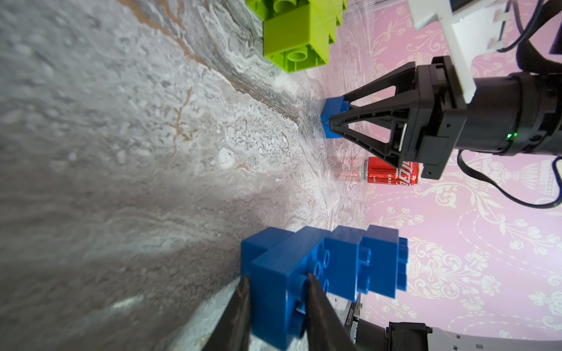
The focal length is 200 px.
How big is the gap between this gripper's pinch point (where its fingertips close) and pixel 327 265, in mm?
34

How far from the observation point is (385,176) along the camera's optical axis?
0.481 meters

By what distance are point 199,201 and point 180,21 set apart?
0.068 meters

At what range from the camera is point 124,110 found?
62 mm

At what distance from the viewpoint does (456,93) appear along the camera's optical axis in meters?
0.151

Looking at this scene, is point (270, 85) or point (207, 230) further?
point (270, 85)

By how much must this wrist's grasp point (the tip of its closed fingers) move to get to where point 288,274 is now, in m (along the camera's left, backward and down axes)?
(-0.004, 0.014, -0.011)

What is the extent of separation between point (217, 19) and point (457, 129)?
17.0 cm

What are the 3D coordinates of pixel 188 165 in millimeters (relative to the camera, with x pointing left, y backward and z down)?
(38, -83, -3)

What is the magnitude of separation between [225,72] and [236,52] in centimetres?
1.4

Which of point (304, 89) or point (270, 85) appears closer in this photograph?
point (270, 85)

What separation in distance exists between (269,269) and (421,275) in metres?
0.735

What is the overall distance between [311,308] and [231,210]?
2.24 inches

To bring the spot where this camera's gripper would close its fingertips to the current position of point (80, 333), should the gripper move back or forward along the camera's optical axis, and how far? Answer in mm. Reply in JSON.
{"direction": "back", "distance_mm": 39}

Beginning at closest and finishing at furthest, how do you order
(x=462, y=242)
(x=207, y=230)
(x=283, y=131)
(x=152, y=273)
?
(x=152, y=273), (x=207, y=230), (x=283, y=131), (x=462, y=242)

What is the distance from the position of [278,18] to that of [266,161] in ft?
0.259

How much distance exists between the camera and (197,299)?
0.089 metres

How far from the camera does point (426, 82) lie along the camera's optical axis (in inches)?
6.66

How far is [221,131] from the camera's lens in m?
0.097

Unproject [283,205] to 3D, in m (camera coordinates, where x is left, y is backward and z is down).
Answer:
(-0.004, -0.154, 0.024)

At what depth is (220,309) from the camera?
0.102 meters

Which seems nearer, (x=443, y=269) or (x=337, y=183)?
(x=337, y=183)

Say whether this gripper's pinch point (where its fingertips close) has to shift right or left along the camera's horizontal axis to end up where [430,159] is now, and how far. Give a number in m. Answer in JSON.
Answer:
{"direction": "right", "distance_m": 0.128}

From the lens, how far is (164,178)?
2.92 inches

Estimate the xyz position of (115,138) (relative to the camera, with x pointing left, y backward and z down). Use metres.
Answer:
(0.051, -0.061, -0.010)

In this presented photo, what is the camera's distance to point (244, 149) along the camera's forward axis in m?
0.113

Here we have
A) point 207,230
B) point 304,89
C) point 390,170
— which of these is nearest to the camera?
point 207,230
